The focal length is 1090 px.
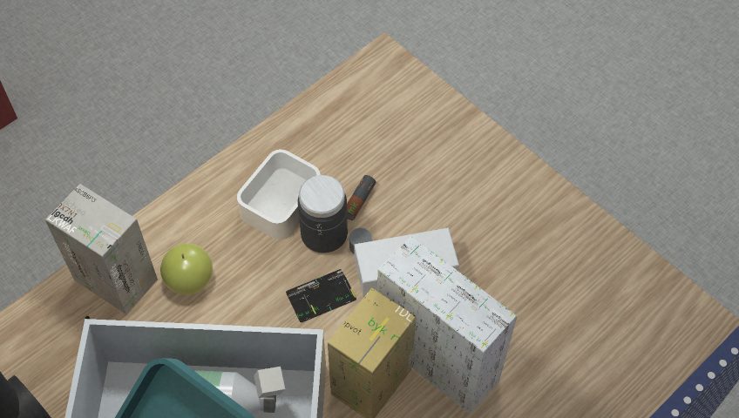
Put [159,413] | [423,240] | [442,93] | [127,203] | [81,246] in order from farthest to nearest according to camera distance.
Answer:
1. [127,203]
2. [442,93]
3. [423,240]
4. [81,246]
5. [159,413]

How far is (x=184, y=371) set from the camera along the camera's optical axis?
125.9cm

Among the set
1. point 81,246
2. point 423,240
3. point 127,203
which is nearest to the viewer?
point 81,246

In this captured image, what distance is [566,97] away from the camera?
288.8 cm

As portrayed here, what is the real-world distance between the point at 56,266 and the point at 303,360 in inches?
53.77

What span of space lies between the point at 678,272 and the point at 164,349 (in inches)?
28.41

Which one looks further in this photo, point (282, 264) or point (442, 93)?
point (442, 93)

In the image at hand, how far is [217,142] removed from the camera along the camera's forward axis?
110.53 inches

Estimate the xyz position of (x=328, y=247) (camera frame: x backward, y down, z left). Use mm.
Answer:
(-1535, 55, 57)

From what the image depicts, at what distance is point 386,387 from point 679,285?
0.45m

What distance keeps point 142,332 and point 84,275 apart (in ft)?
0.52

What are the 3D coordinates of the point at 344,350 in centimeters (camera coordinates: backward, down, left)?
(-129.3, 16.9, 3.0)

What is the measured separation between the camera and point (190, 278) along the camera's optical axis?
4.817ft

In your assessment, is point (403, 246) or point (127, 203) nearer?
point (403, 246)

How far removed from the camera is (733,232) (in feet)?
8.77

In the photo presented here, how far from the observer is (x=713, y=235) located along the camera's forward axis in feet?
8.76

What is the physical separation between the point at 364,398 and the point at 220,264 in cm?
31.5

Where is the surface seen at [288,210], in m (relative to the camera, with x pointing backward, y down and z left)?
(-1.586, 0.002, 0.119)

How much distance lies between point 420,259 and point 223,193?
40.6 cm

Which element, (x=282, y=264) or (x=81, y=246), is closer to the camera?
(x=81, y=246)

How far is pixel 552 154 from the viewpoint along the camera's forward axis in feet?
9.16

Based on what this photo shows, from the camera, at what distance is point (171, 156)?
2.78 m

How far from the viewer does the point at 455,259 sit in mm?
1497
